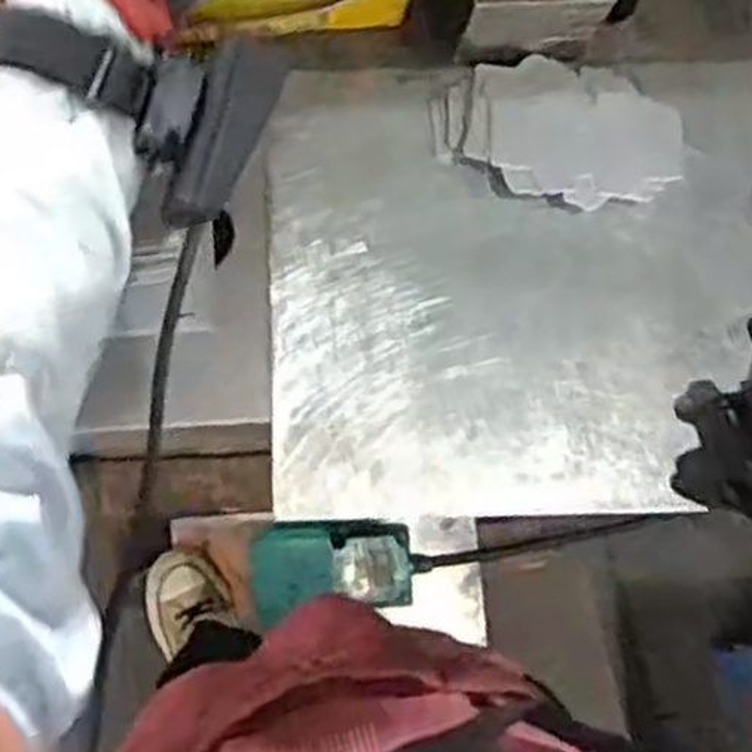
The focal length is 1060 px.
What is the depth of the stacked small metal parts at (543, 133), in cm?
60.2
